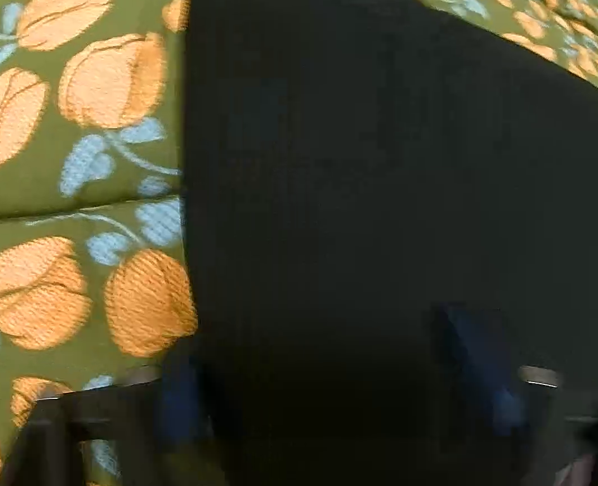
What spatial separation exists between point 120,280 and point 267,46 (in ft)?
0.35

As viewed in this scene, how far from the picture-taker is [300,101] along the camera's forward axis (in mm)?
124

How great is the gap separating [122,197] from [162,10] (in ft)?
0.31

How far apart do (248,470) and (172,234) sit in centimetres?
8.1

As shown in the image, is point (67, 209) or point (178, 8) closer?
point (67, 209)

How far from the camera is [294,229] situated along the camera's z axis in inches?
4.33

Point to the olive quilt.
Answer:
(34,114)

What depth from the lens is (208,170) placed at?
117mm

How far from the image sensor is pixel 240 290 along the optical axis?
105 millimetres

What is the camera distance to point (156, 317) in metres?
0.11

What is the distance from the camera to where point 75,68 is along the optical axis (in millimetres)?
114

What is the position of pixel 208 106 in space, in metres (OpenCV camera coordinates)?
(-0.035, -0.051, 0.121)

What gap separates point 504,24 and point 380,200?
232 millimetres

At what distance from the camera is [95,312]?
0.10 meters

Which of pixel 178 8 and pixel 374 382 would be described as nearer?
pixel 374 382

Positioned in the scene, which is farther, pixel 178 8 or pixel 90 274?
pixel 178 8

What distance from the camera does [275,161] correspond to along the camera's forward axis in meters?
0.12

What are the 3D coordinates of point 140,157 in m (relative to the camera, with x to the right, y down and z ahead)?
(-0.060, -0.031, 0.117)
